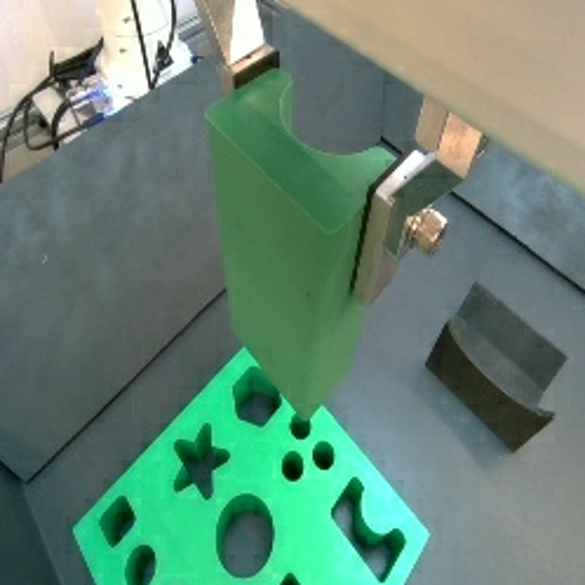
What depth does the camera see the green board at (156,496) at?
a) 33.8 centimetres b) 15.8 centimetres
a
What depth does the camera see the surface at (501,475) at?
a) 40.7 centimetres b) 67.4 centimetres
a
What depth does the camera see the surface at (200,71) at?
a) 37.0 centimetres b) 54.2 centimetres
a
